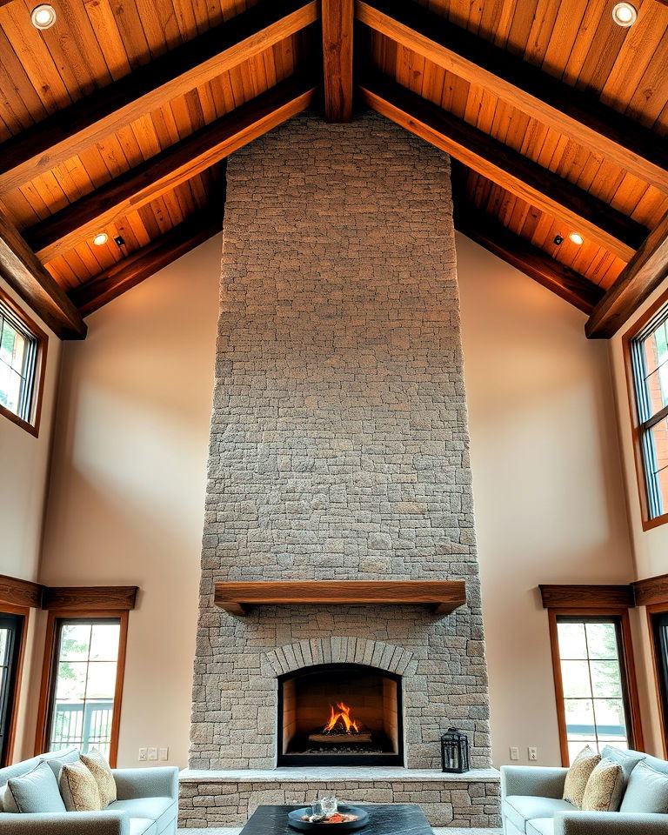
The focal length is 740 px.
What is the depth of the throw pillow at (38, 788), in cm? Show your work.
Edge pixels: (2, 797), (62, 797)
Actual size ≈ 32.4 cm
Apparent size = 62 - 2 = 60 px
Distance = focal length × actual size / apparent size = 740 × 32.4 / 60 = 399.6 cm
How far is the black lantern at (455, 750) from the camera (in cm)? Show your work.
Edge pixels: (453, 727), (455, 773)
Actual size ≈ 37.4 cm
Apparent size = √((455 - 453)² + (773 - 727)²) = 46 px
Distance = focal length × actual size / apparent size = 740 × 37.4 / 46 = 601.7 cm
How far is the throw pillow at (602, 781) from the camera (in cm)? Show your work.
Edge pixels: (603, 759), (603, 811)
Actual size ≈ 30.0 cm
Apparent size = 811 - 759 = 52 px
Distance = focal length × actual size / apparent size = 740 × 30.0 / 52 = 426.9 cm
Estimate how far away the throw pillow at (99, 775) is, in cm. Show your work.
Edge pixels: (88, 752), (112, 803)
Actual size ≈ 36.6 cm
Apparent size = √((112 - 88)² + (803 - 752)²) = 56 px
Distance = focal length × actual size / apparent size = 740 × 36.6 / 56 = 483.6 cm
